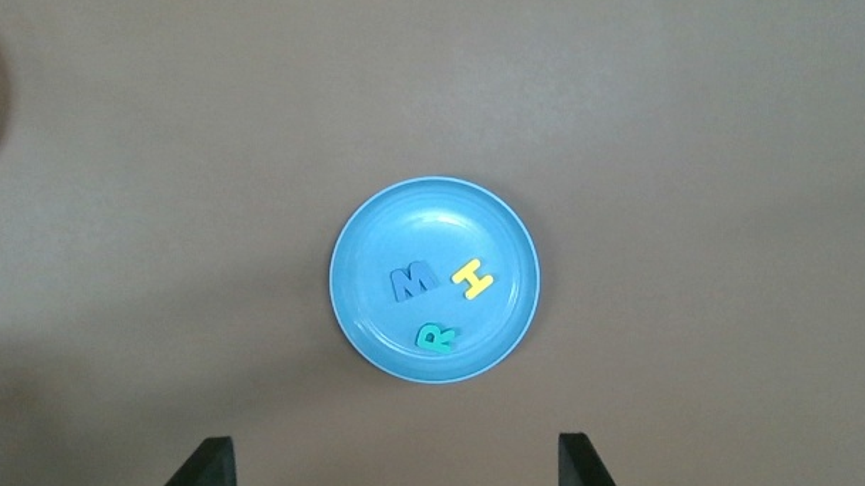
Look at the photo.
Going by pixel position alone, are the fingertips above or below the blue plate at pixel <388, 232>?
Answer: below
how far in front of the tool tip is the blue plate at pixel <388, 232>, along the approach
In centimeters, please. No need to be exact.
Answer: 37 cm
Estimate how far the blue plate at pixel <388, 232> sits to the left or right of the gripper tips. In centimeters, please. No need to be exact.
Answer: 3 cm to the left
